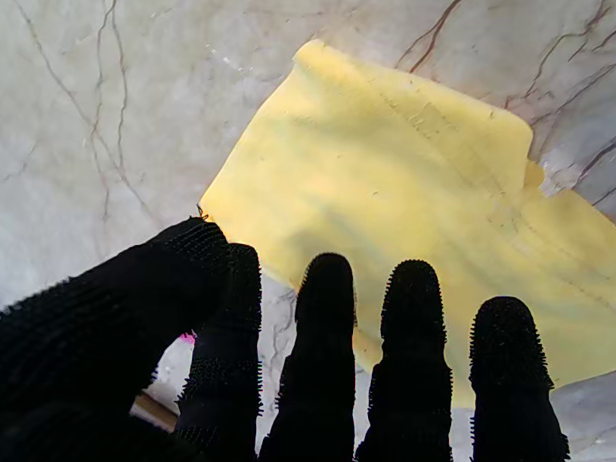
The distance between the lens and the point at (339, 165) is 15.9 cm.
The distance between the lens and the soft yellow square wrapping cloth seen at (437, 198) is 15.1 cm.
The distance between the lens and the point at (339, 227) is 17.6 cm.
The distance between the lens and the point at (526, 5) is 11.0 cm.
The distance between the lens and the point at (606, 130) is 11.8 cm.
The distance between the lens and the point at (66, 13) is 16.7 cm.
